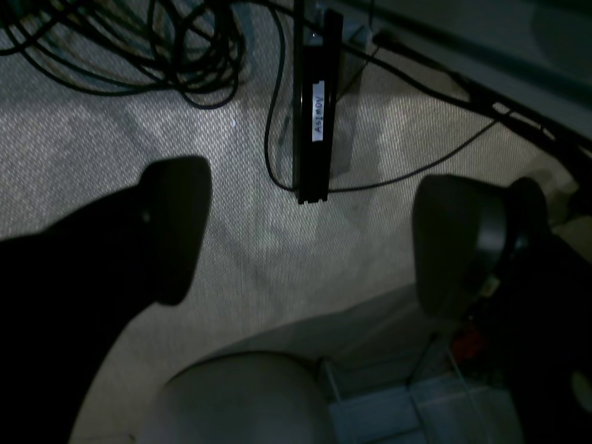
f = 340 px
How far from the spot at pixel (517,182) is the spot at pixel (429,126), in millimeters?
425
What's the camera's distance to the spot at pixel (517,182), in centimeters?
95.7
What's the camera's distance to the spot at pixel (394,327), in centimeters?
132.3
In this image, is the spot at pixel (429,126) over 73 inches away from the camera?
nope
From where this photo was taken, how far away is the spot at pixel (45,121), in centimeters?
60.1
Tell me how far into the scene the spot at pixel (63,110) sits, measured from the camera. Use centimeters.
59.6
